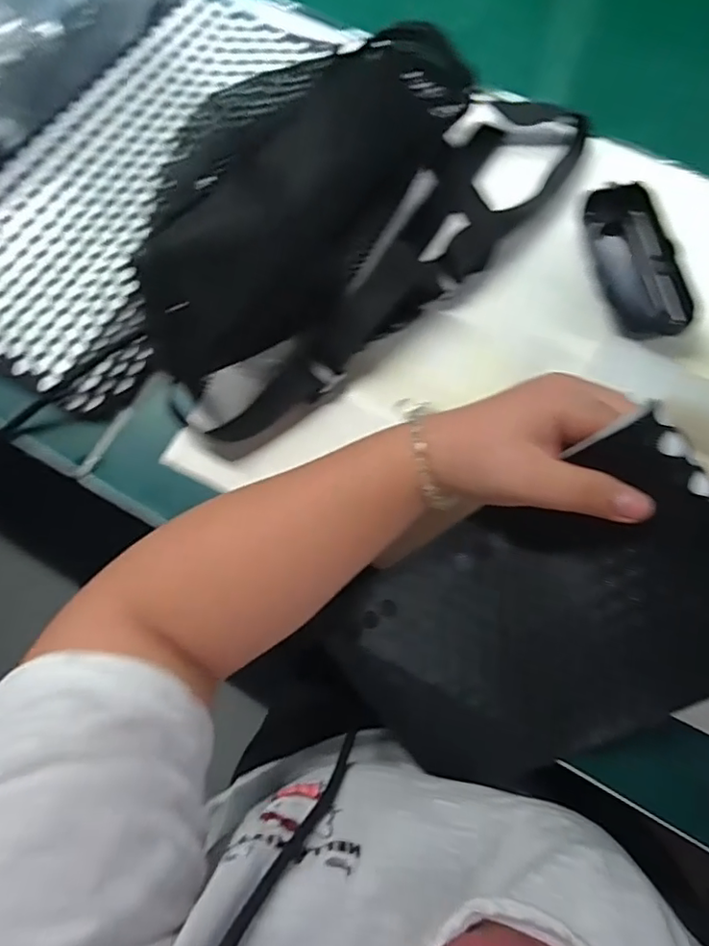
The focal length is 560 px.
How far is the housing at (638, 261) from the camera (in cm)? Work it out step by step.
Opposite edges: (607, 186), (662, 338)
Physical size ~ 10.6 cm
Size in the image = sqrt((662 - 607)**2 + (338 - 186)**2) = 162 px
Depth = focal length * physical size / size in the image = 560 * 10.6 / 162 = 36.6 cm
